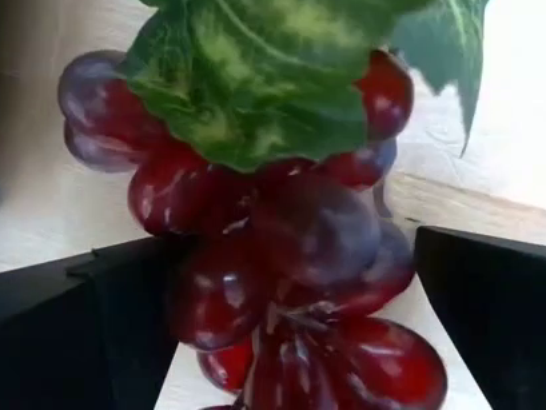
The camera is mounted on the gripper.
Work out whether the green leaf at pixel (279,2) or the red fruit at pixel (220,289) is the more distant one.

the red fruit

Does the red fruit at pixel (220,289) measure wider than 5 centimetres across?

no

